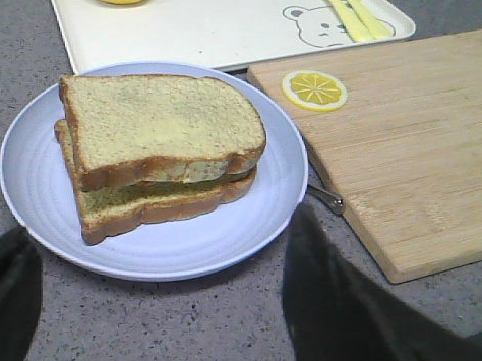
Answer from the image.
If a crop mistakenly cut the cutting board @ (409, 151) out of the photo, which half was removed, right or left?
right

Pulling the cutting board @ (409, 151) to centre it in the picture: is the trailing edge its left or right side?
right

